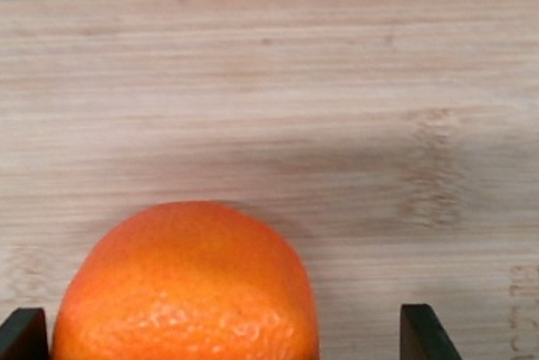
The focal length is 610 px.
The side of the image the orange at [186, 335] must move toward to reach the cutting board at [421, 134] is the right.
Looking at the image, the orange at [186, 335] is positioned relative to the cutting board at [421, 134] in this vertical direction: down.
